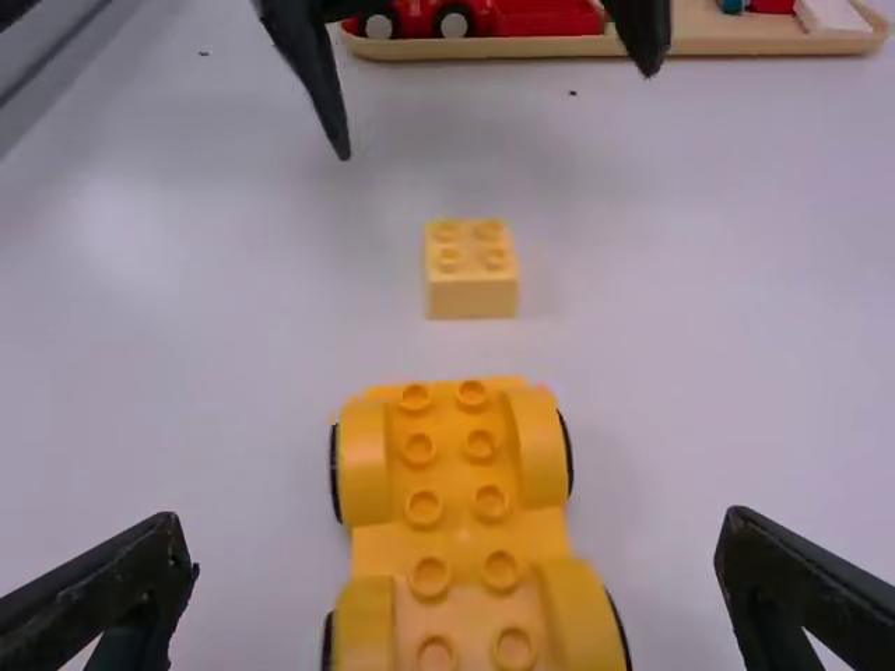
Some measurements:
How far off is the block at (470, 264) from the hand's fingertips? Report lengths in centimetres. Answer: approx. 11.5 centimeters
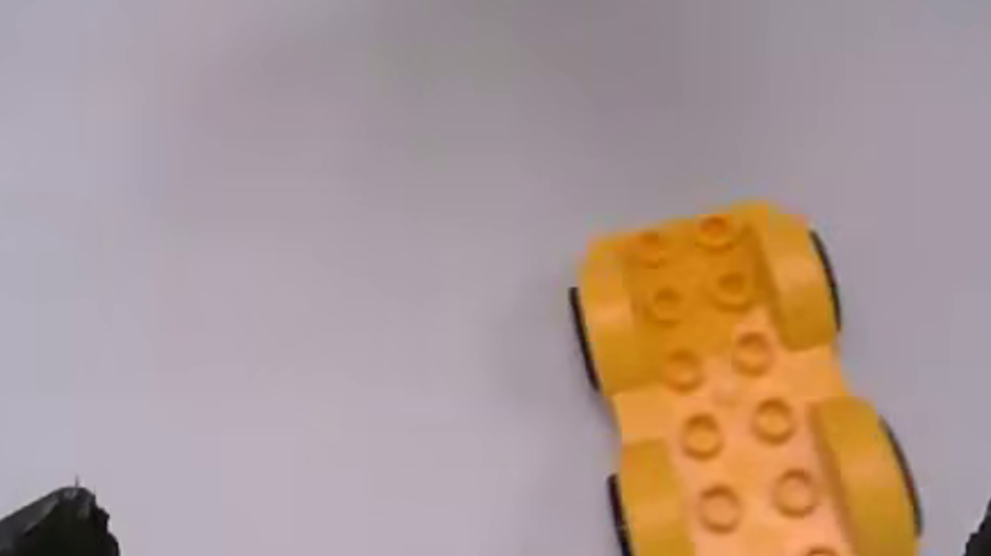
How far off is the studded yellow block at (764, 488) from the hand's fingertips? Report lengths in centimetres. Answer: approx. 10.6 centimeters
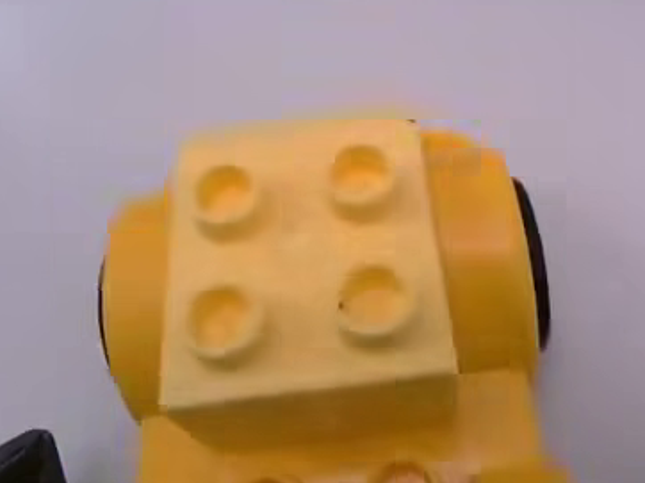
How far off is the block at (307, 330) from the hand's fingertips? Report lengths in centimetres. Answer: approx. 3.1 centimeters
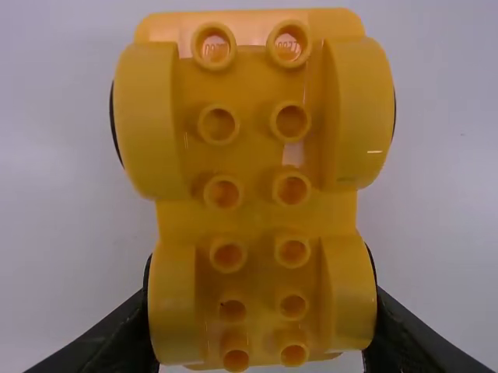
How far off is the yellow wheeled block at (254, 114) from the hand's fingertips? Report lengths in centimetres. Answer: approx. 5.8 centimeters
